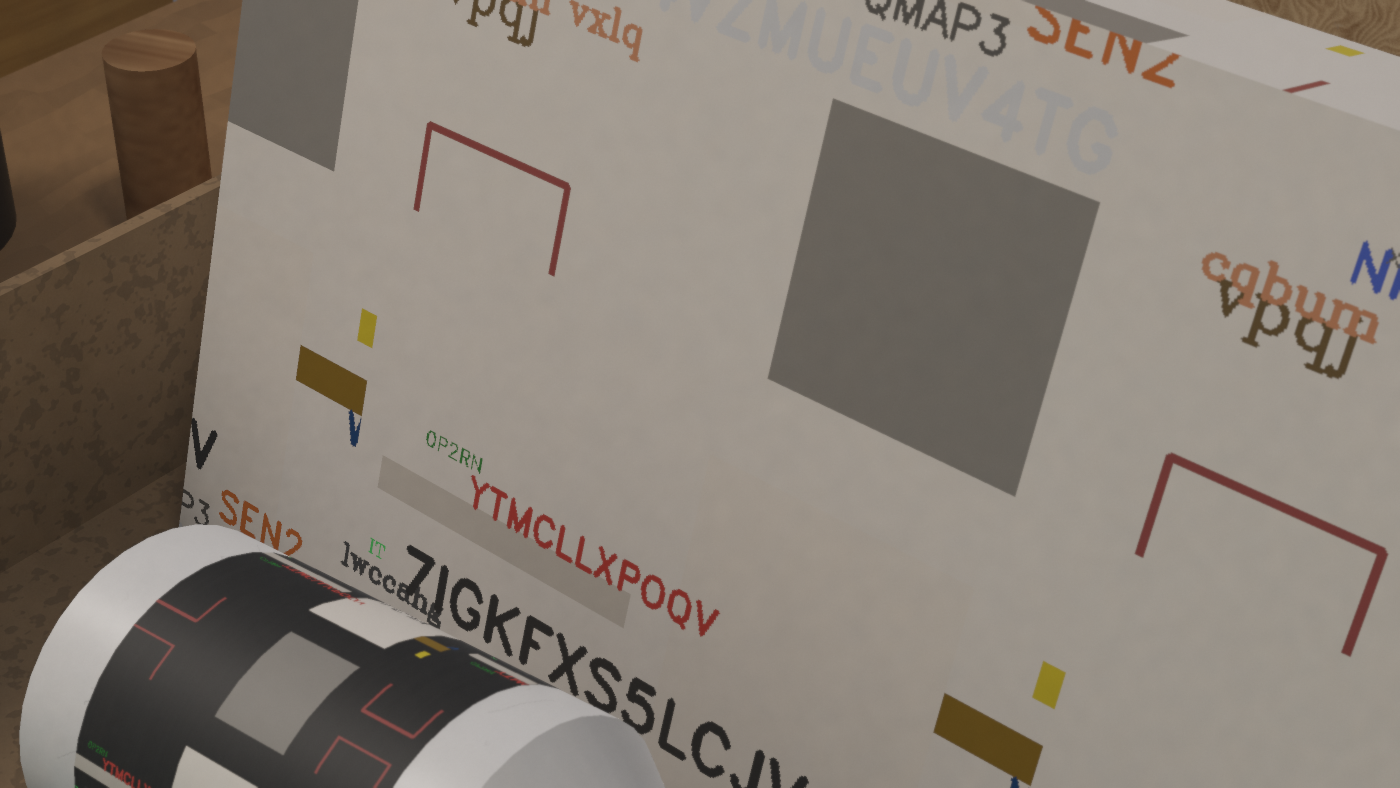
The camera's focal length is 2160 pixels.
1. Could you figure out which of pixel (222, 74) and the cylinder @ (156, 116) is farther away?
Pixel (222, 74).
2. Is pixel (1213, 418) at less than 440 millimetres from the camera?
Yes.
3. how far away is pixel (224, 30) from the camera in this shot
Approx. 753 millimetres.
4. What depth would a depth sensor at the camera report for pixel (103, 209)?
Approx. 655 millimetres.
5. Determine whether pixel (333, 102) or pixel (102, 188) is closer to the camera.
Pixel (333, 102).
6. How far is pixel (100, 405) from where the picture was taken?
Approx. 519 millimetres.
7. Tell me how far it is between the cylinder @ (156, 116) and pixel (100, 405).
Approx. 119 millimetres.
